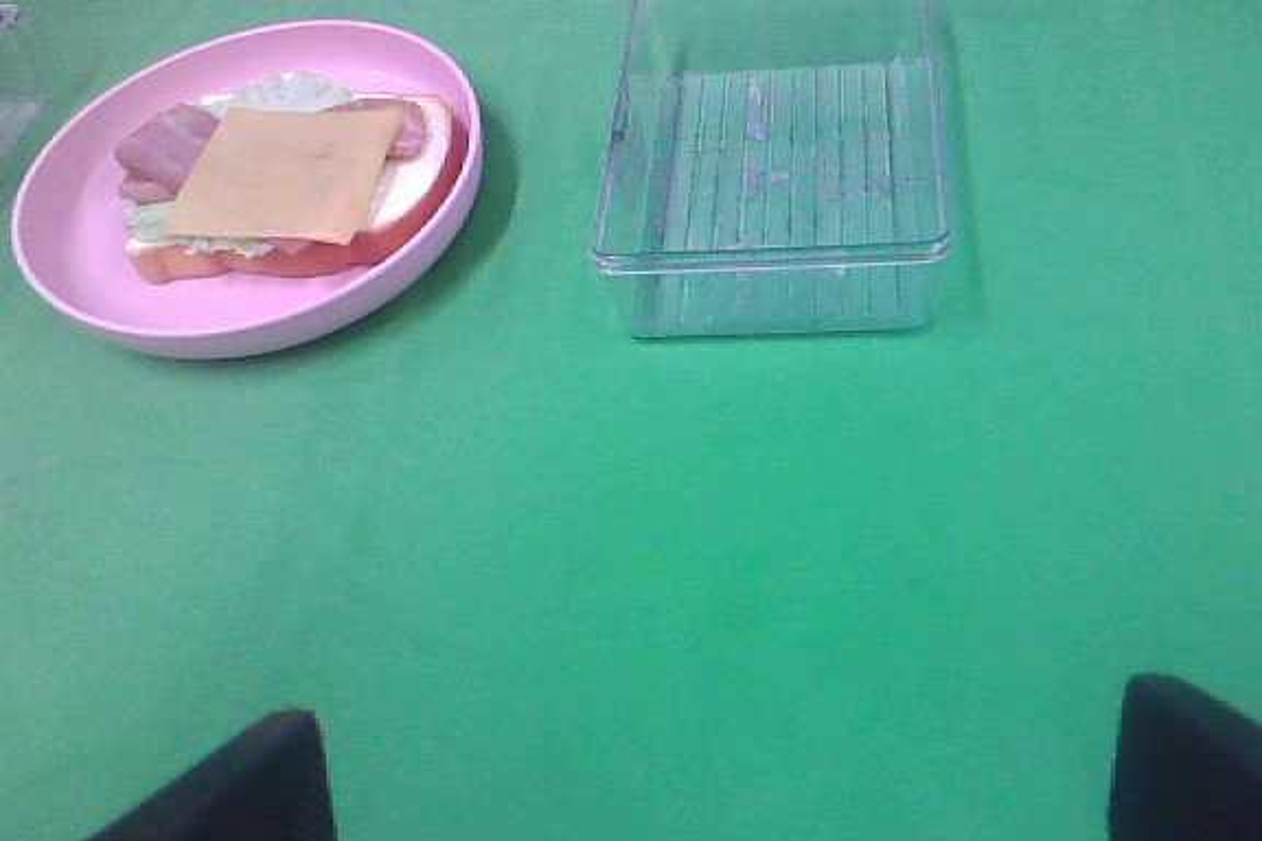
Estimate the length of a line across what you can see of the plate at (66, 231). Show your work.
Physical span ≈ 19.9 cm
Edges: (25, 275), (478, 111)
Span in the image = √((478 − 25)² + (275 − 111)²) = 482 px
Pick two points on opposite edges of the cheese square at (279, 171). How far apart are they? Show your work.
Physical span ≈ 8.5 cm
Edges: (194, 167), (378, 176)
Span in the image = √((378 − 194)² + (176 − 167)²) = 184 px
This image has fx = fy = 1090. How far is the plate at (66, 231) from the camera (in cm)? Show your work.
Depth = focal length × physical span / span in the image = 1090 × 19.9 / 482 = 45.0 cm
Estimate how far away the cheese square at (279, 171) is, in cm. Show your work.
Depth = focal length × physical span / span in the image = 1090 × 8.5 / 184 = 50.4 cm
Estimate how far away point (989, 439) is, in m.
0.396
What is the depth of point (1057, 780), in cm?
32.6
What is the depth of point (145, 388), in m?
0.456
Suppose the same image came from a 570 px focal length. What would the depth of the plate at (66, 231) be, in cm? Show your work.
Depth = focal length × physical span / span in the image = 570 × 19.9 / 482 = 23.5 cm
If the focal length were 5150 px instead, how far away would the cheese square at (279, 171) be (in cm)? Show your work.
Depth = focal length × physical span / span in the image = 5150 × 8.5 / 184 = 237.9 cm
